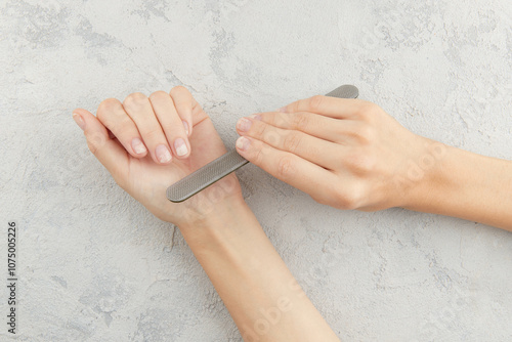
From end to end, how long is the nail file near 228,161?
173 mm.

